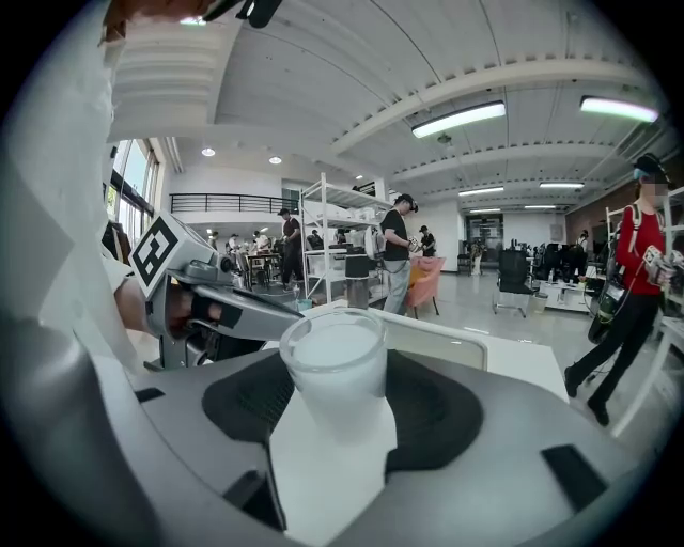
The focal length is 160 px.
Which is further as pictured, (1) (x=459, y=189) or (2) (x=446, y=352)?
(1) (x=459, y=189)

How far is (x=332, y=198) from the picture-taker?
8.092ft

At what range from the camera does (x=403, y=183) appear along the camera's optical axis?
4.119m

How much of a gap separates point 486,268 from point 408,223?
356.2cm

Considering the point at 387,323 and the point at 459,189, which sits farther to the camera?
the point at 459,189

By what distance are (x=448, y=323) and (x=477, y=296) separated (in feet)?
5.438

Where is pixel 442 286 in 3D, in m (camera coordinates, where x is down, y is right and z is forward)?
(0.416, 2.616, 3.735)

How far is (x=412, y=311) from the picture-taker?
2374mm

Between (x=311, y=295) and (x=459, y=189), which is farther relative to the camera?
(x=459, y=189)

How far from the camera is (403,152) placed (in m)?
2.732

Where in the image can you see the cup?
(337, 358)

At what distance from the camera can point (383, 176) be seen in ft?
11.629

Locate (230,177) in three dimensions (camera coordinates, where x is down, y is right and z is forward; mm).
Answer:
(-4234, -5041, 5906)

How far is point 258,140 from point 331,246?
6.565 ft

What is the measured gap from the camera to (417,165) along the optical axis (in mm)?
3175

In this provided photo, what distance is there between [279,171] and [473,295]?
9.323 m

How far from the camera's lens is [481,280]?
13.154 feet

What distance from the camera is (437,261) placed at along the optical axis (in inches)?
86.93
